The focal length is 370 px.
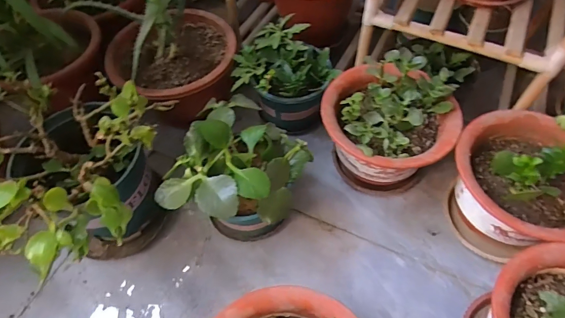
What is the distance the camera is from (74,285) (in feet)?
1.81

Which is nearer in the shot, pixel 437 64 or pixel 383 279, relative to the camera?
pixel 383 279

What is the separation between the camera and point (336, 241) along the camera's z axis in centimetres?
58.2

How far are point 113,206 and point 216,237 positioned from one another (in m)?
0.22

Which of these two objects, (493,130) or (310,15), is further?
(310,15)

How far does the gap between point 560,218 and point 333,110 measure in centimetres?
33.2

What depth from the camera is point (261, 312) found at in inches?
15.76

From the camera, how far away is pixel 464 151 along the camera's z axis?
0.50 m

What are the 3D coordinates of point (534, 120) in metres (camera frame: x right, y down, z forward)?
(0.360, -0.054, 0.524)

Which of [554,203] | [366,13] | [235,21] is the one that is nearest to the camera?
[554,203]

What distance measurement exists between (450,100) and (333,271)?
31.3 centimetres

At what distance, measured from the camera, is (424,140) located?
0.55m

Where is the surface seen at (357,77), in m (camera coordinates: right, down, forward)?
(0.120, -0.130, 0.585)

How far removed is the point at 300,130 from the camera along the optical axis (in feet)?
2.29

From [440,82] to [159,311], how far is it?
0.52 m

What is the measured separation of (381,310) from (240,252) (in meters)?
0.23

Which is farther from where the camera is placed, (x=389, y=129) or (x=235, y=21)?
(x=235, y=21)

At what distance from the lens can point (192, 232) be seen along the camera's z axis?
1.961 ft

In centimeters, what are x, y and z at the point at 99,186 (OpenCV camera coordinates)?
(-19.9, 3.0, 39.8)

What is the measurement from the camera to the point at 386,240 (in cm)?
58.2

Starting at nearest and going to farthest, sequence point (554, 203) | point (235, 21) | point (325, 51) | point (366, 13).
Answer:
1. point (554, 203)
2. point (366, 13)
3. point (325, 51)
4. point (235, 21)

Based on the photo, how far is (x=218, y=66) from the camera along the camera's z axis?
0.62 m
